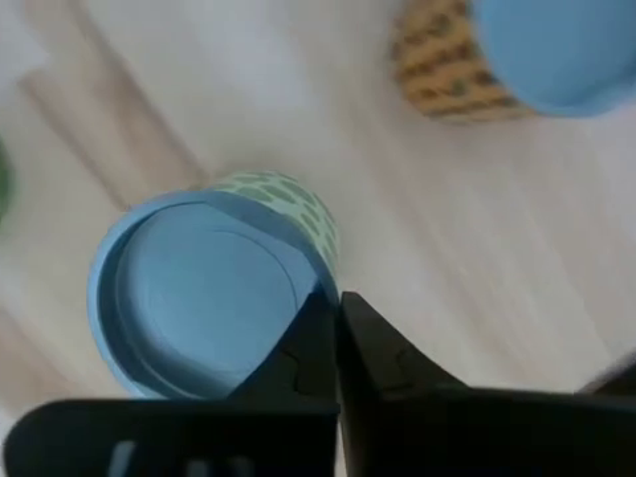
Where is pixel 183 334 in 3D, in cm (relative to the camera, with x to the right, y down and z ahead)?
(-3.6, 2.6, 11.1)

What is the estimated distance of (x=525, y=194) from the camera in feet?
0.619

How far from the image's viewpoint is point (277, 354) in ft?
0.235

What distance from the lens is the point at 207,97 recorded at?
0.156 meters

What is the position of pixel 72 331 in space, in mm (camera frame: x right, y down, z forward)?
(-124, 47, 205)

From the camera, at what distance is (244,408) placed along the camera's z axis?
0.035m

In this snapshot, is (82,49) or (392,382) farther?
(82,49)

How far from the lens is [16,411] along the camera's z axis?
0.206 m

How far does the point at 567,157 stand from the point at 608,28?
2.78 inches

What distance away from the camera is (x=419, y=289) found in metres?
0.188

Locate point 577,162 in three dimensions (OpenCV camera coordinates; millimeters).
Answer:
(109, -32, 190)

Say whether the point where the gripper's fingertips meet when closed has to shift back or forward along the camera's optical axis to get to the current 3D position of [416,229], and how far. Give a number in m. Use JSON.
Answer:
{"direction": "forward", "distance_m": 0.073}

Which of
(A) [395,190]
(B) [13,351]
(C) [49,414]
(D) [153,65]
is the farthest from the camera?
(B) [13,351]

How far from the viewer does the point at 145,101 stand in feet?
0.633

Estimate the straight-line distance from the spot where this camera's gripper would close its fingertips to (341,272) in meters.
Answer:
0.071

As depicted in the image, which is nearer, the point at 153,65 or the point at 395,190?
the point at 153,65

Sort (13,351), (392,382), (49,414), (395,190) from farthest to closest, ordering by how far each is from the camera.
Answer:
(13,351), (395,190), (392,382), (49,414)

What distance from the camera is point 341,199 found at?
173 millimetres

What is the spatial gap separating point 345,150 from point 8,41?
0.154 metres

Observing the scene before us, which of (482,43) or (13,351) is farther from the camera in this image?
(13,351)

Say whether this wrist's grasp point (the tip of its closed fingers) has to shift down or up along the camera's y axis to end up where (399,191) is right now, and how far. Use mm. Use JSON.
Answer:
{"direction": "up", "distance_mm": 39}

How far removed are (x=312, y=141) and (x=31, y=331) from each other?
167mm

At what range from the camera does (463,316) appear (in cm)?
19.4

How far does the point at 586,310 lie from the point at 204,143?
18.5 cm

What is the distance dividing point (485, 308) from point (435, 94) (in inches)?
3.80

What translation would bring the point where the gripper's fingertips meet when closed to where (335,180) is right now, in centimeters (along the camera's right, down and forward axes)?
(0.5, -4.3, 6.2)

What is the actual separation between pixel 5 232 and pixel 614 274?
0.282 m
